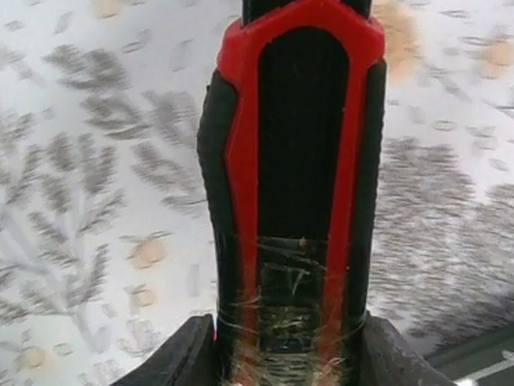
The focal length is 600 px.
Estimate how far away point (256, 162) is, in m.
0.11
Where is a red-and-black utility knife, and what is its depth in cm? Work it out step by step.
Location: (289, 134)
Endpoints: (208, 201), (373, 214)
Size in the image = √((373 - 208)² + (214 - 201)²) = 166 px
Actual size ≈ 3.2 cm
Depth = focal length × actual size / size in the image = 600 × 3.2 / 166 = 11.6 cm
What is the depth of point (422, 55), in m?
0.25
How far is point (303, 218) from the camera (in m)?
0.12
